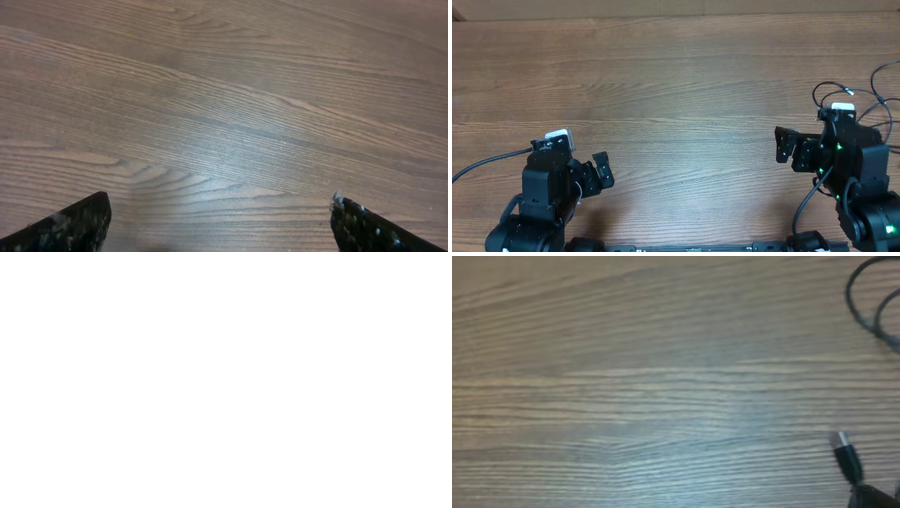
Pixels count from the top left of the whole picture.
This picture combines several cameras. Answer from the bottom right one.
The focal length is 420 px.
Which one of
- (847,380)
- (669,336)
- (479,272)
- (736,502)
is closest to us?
(736,502)

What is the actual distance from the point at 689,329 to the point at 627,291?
0.082 m

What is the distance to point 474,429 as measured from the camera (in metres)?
0.402

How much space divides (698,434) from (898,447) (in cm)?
16.7

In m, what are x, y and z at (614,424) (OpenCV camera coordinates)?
(-0.058, 0.039, 0.395)

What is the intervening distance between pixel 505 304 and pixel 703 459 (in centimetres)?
27.5

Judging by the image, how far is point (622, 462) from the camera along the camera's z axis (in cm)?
38.2

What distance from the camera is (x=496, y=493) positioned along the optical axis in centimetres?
38.0

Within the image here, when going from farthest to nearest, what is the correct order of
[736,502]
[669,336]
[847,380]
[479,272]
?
[479,272]
[669,336]
[847,380]
[736,502]

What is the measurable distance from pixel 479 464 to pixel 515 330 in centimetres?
14.4

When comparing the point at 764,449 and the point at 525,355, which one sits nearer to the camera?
the point at 764,449

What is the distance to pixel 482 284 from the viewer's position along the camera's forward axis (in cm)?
46.5

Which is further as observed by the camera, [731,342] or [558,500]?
[731,342]

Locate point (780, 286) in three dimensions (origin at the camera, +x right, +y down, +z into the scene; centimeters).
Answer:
(10.6, -9.9, 43.5)

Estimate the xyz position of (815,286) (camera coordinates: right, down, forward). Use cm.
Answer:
(14.0, -9.8, 43.2)

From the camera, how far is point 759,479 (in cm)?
37.0

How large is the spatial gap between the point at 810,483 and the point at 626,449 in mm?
160

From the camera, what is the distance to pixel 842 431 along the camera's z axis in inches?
14.93

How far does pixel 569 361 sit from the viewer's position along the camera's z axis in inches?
16.61

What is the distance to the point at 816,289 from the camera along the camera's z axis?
16.96 inches

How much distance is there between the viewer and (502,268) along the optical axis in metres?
0.471

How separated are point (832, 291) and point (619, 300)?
0.716 feet
